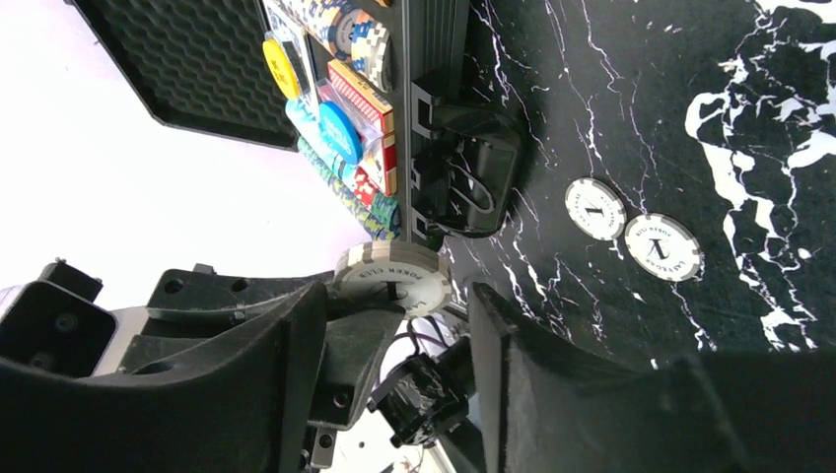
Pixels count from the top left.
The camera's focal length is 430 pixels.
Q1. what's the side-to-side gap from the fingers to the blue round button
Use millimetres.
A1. Left by 47 mm.

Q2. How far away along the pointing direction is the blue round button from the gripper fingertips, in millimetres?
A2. Roughly 175 mm.

